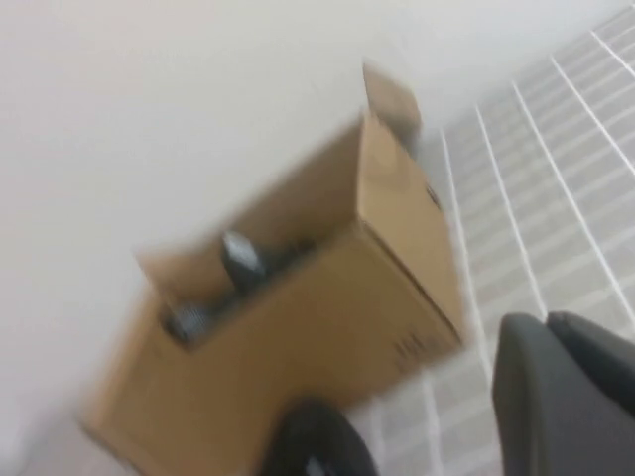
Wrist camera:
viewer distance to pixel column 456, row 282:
49.0 cm
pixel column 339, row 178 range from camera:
60.4 cm
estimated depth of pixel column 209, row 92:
79.3 cm
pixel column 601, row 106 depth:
54.7 cm
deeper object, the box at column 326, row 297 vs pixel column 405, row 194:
pixel column 405, row 194
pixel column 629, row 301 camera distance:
36.6 cm
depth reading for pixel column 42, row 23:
76.5 cm
